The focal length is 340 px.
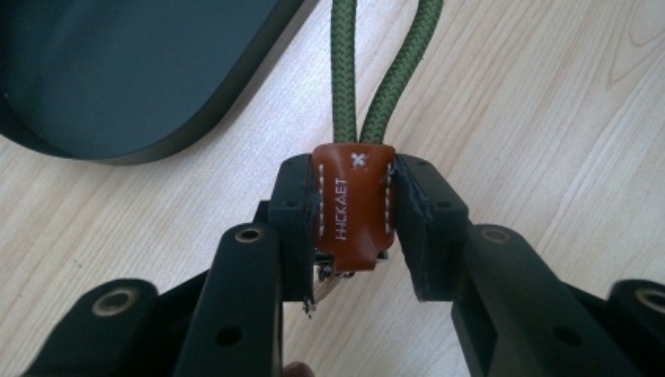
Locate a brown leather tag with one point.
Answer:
[355,208]

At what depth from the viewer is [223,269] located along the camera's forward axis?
6.6cm

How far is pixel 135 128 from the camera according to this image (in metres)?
0.200

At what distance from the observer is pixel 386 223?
100mm

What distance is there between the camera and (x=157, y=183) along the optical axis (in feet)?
0.652

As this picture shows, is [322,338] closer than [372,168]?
No

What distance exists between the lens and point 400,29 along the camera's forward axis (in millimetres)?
205

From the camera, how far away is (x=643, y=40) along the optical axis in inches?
8.18

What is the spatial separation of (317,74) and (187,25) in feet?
0.275

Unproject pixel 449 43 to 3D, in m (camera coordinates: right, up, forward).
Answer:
(0.071, 0.088, 0.205)

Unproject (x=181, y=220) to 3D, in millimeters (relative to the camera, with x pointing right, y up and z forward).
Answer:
(-88, -19, 198)

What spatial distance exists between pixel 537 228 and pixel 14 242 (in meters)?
0.306

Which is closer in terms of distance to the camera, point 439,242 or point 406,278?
point 439,242

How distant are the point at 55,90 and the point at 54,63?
16 mm

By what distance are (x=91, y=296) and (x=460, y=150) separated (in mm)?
190

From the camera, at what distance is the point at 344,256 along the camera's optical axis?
9.8 centimetres

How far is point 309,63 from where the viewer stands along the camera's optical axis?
203mm
